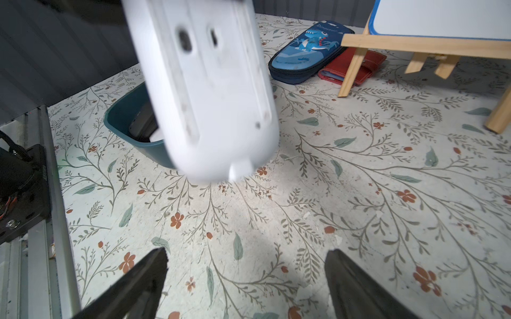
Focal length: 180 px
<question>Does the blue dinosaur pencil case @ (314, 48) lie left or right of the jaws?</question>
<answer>Right</answer>
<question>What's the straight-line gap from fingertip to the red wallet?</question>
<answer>34.9 cm</answer>
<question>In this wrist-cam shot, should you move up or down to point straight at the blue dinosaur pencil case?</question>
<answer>Up</answer>
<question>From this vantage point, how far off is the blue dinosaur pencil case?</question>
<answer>35.8 cm</answer>
